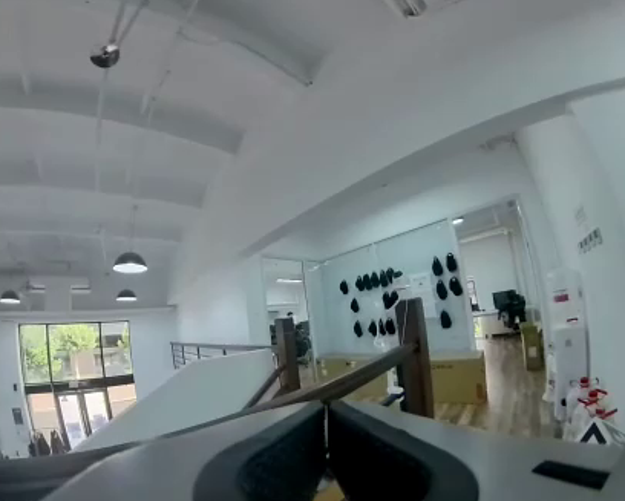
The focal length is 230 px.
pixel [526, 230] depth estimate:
220.1 cm
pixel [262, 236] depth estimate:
245.6 cm
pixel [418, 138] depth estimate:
133.6 cm
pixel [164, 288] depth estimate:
577.7 cm
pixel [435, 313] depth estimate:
285.0 cm
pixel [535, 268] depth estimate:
206.9 cm
